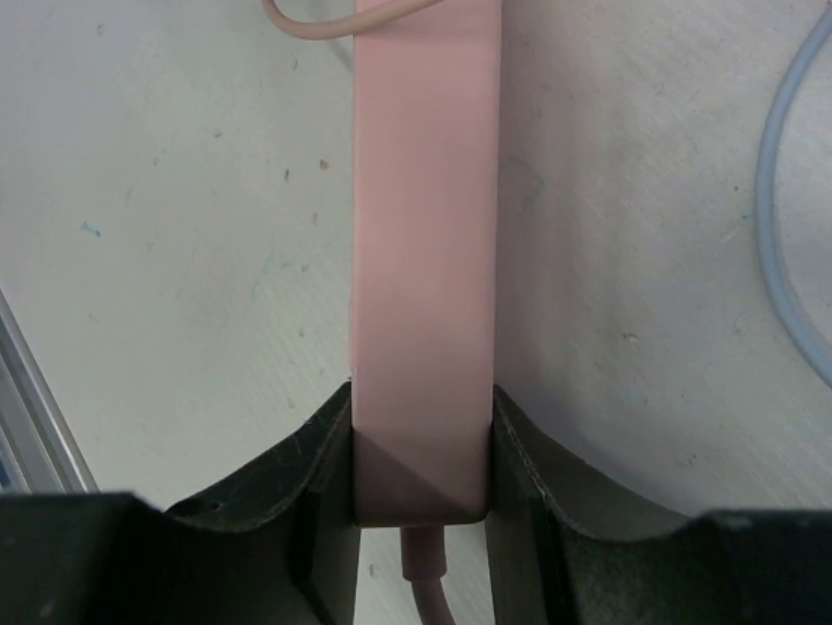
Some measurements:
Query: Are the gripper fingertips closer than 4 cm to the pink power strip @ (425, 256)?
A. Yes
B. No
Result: B
